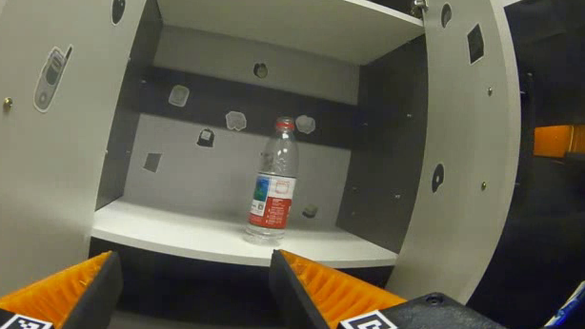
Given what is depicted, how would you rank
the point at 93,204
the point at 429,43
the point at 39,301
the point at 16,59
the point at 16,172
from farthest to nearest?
the point at 429,43, the point at 93,204, the point at 16,172, the point at 16,59, the point at 39,301

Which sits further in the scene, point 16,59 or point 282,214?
point 282,214

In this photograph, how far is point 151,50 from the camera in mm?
514

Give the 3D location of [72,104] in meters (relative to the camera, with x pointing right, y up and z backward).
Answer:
(-0.181, 0.052, -0.201)

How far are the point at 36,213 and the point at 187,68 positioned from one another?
1.674ft

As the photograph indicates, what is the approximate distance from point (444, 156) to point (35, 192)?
1.585ft

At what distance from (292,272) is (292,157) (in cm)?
34.5

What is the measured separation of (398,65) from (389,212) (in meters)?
0.314

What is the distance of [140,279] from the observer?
558 mm

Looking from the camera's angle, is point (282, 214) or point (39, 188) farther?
point (282, 214)

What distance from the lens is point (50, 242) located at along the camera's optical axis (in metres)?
0.205

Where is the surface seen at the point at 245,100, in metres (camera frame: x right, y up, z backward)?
(-0.099, 0.156, -0.636)

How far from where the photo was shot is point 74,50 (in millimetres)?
175

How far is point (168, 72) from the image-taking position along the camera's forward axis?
1.907 feet

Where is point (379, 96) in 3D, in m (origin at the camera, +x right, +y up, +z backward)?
(0.193, 0.153, -0.625)

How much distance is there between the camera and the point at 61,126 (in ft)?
0.623

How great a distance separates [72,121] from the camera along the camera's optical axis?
0.208m

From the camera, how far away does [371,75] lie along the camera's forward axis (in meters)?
0.666

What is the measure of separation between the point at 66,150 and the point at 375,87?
0.603 metres

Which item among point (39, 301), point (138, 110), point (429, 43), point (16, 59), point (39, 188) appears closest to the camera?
point (39, 301)

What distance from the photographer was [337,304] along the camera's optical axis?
10.9 cm

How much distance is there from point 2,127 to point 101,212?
0.337m

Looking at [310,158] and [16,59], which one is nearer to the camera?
[16,59]
